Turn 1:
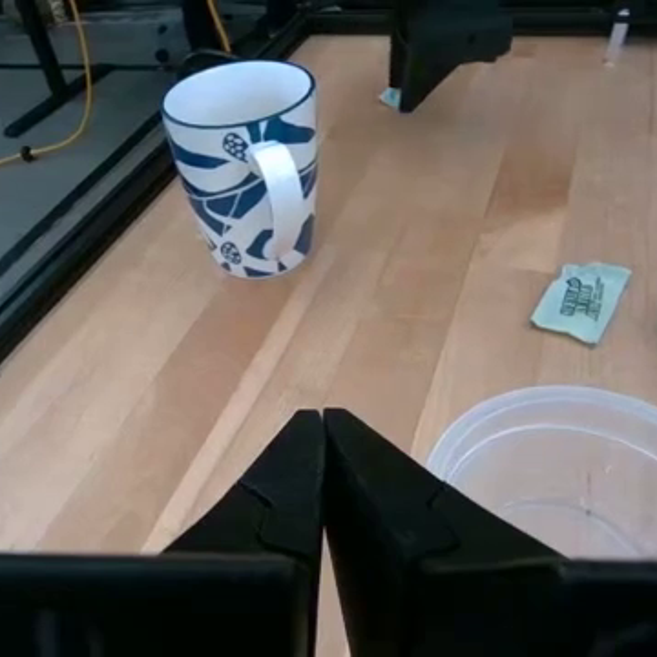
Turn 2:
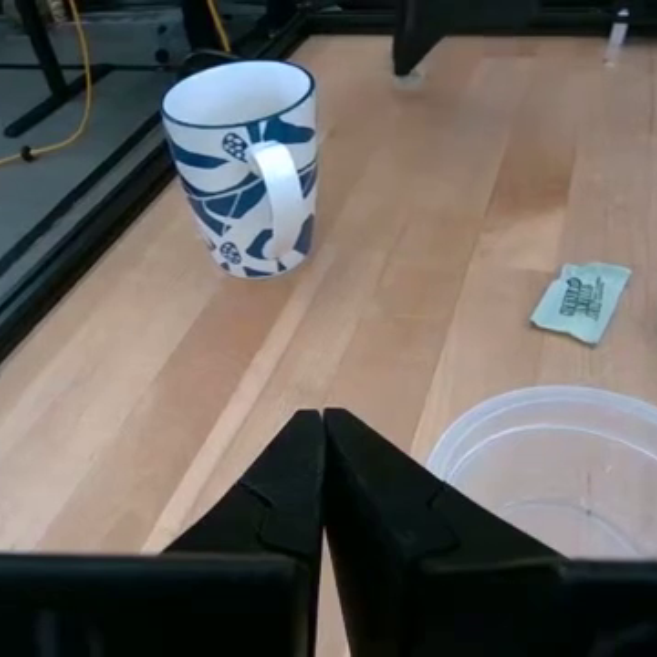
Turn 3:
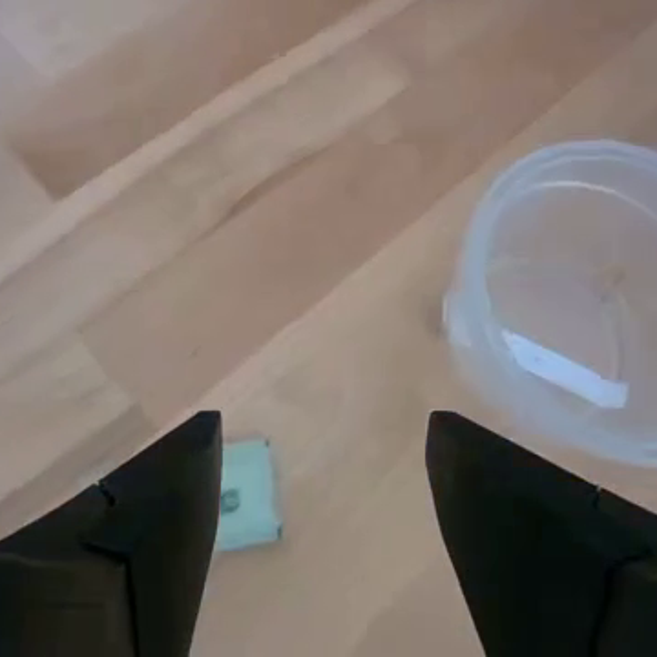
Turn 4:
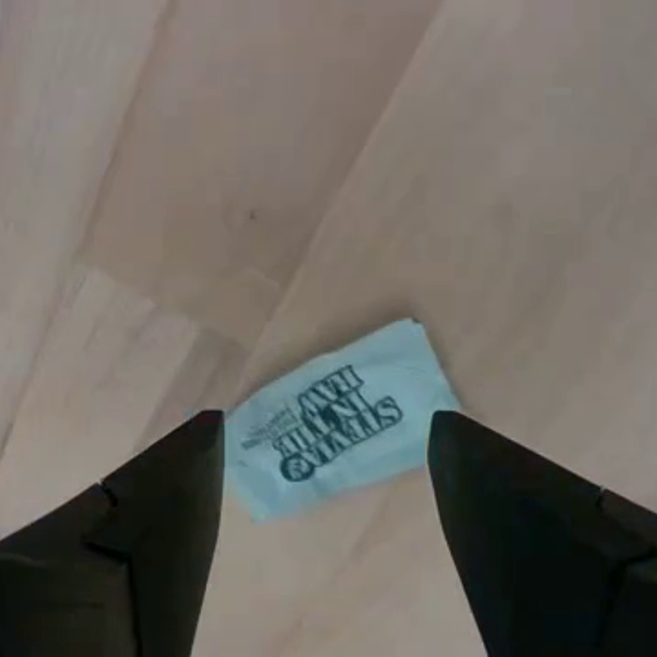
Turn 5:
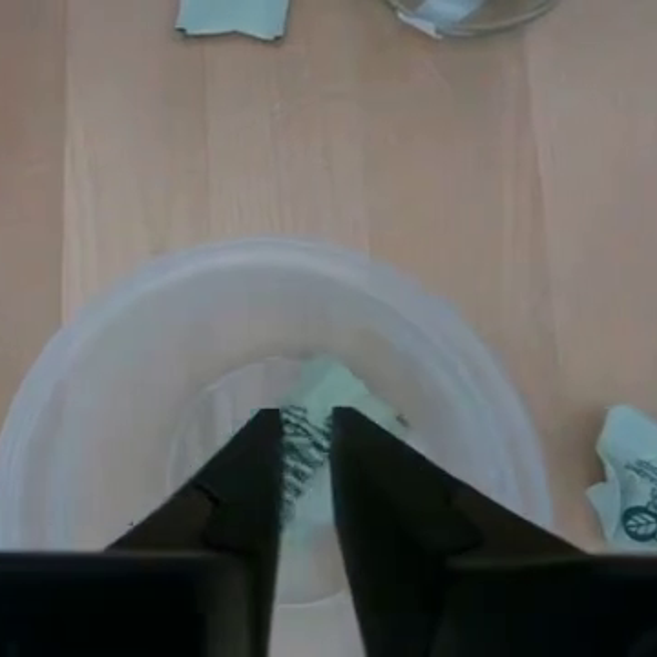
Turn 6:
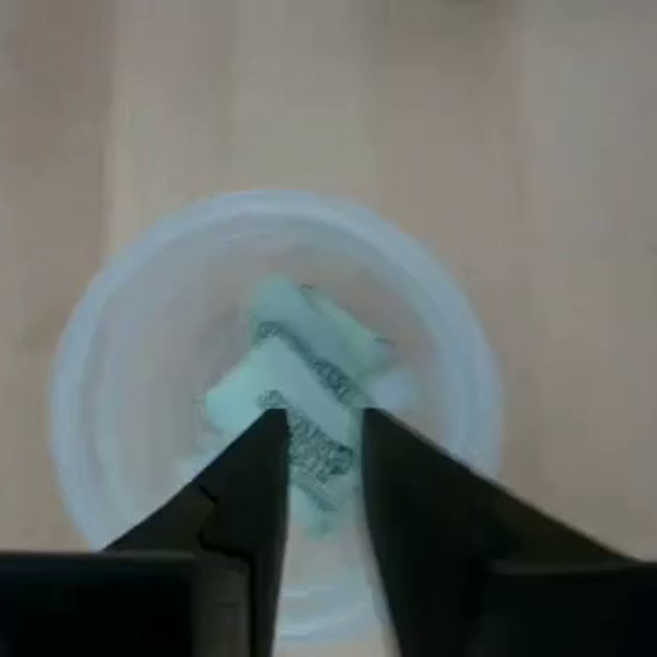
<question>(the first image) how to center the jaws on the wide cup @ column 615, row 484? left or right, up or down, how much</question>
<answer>right 130 millimeters, then down 77 millimeters</answer>
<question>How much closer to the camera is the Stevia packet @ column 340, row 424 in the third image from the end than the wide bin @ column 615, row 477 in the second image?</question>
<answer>85 millimeters</answer>
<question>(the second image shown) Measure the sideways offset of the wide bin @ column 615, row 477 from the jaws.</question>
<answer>right 128 millimeters</answer>
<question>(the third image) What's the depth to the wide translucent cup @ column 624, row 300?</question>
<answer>241 millimeters</answer>
